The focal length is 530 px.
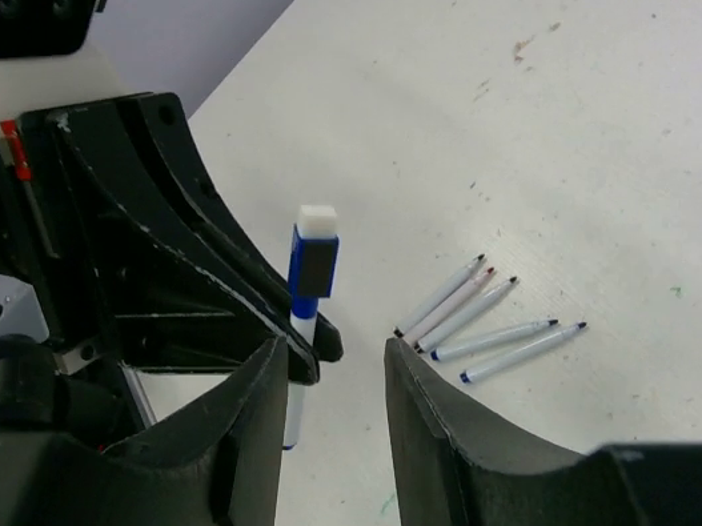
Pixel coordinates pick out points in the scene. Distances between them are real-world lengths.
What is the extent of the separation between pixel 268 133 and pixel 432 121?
0.186 m

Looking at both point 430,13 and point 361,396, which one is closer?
point 361,396

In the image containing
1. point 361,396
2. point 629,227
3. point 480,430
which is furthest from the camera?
point 361,396

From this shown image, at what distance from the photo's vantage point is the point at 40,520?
33 mm

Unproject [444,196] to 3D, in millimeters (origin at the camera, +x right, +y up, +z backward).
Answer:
(74, 53, -422)

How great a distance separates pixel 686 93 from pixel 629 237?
4.36 inches

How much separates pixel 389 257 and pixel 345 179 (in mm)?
96

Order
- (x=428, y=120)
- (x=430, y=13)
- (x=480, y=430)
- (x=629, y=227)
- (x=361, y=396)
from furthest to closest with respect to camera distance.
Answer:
1. (x=430, y=13)
2. (x=428, y=120)
3. (x=361, y=396)
4. (x=629, y=227)
5. (x=480, y=430)

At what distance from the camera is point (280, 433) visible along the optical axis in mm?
126

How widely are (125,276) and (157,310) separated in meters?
0.017

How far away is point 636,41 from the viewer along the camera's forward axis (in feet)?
1.277

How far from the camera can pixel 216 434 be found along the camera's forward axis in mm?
78

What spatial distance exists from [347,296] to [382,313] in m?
0.038

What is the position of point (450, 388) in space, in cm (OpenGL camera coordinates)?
(1.9, -2.4, -10.3)

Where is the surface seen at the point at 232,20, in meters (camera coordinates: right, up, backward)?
(-0.144, 0.294, -0.627)

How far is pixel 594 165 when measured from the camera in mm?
371

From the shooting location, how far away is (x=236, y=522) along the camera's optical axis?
76 mm

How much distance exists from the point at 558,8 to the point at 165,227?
0.398 m

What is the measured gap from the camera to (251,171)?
21.45 inches

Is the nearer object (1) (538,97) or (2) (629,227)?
(2) (629,227)

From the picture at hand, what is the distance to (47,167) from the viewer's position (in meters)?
0.169

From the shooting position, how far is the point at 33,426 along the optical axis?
1.312ft
